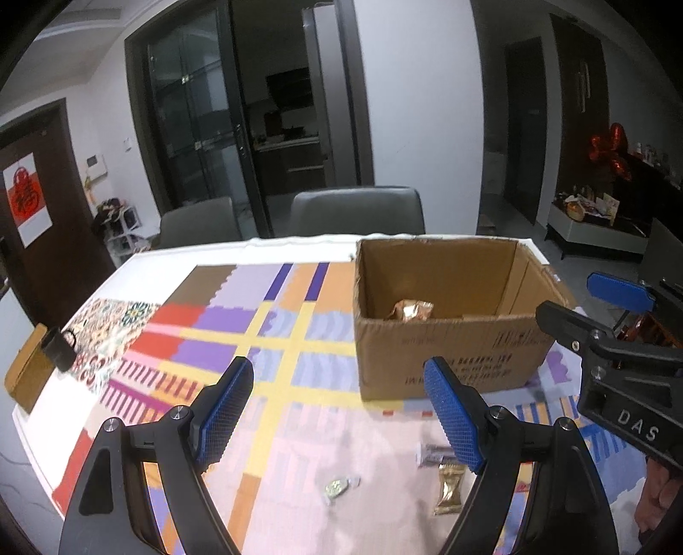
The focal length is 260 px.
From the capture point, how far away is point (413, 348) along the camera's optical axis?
23.2 cm

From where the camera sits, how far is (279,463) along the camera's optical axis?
10.06 inches

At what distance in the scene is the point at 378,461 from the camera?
0.25m

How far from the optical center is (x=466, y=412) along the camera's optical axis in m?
0.07

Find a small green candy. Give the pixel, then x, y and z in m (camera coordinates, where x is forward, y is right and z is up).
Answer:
[337, 487], at (0.224, -0.001, -0.211)

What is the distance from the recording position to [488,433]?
0.07m

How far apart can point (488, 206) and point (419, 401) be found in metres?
3.03

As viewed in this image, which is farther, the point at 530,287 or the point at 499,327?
the point at 530,287

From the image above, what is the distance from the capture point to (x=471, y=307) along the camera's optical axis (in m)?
0.38

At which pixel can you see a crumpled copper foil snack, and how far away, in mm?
[409, 309], 349 mm

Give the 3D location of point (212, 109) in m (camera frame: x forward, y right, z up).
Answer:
(1.193, -0.775, 1.113)

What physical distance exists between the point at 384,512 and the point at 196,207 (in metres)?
1.00

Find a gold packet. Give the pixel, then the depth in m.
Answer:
(448, 489), 0.199 m

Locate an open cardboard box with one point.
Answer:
(448, 358)

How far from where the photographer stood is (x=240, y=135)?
4.184 ft

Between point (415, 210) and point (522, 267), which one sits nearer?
point (522, 267)

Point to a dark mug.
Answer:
(59, 350)

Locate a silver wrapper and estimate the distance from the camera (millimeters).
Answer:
(431, 453), 232 millimeters

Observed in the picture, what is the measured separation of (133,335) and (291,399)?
43.1cm

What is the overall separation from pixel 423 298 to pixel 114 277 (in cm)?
103.9

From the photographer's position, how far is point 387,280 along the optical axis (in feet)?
1.19

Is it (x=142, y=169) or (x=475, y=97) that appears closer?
(x=475, y=97)

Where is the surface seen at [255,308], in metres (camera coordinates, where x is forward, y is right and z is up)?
(0.489, -0.159, -0.034)
